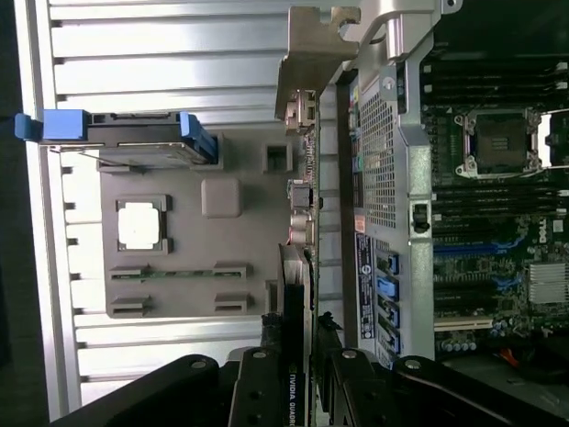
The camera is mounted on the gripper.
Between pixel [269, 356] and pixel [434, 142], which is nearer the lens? pixel [269, 356]
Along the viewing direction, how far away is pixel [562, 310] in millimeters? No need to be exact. 412
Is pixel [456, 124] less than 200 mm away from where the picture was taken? no
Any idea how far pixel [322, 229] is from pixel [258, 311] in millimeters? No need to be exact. 117
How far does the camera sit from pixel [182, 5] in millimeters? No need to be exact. 398
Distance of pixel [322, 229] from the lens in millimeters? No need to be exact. 418
